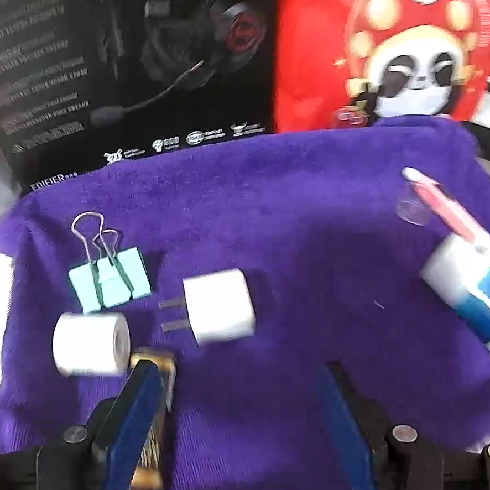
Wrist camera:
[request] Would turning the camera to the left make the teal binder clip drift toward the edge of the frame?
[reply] No
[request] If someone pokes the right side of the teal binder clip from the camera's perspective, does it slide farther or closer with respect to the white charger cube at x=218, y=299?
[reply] Farther
